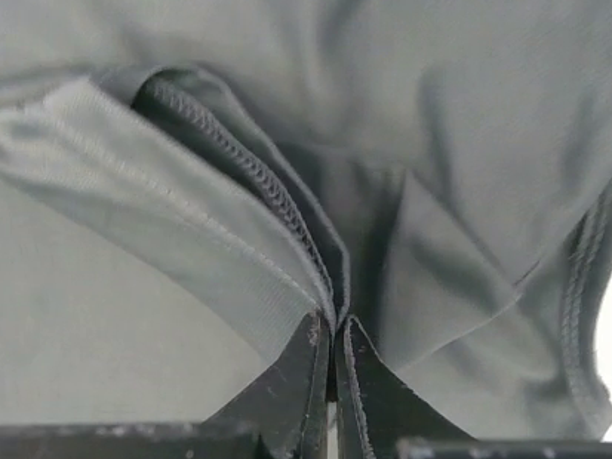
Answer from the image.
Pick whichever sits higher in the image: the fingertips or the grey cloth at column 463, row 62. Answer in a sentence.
The grey cloth at column 463, row 62 is higher in the image.
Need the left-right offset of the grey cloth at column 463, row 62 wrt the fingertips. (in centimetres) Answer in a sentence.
The lateral offset of the grey cloth at column 463, row 62 from the gripper fingertips is 3.6 centimeters to the right.
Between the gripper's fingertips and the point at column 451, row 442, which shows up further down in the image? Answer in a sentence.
In the image, the point at column 451, row 442 appears further down.
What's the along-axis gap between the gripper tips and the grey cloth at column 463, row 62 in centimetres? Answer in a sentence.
For the fingertips to be even with the grey cloth at column 463, row 62, the arm must advance 6.2 centimeters.
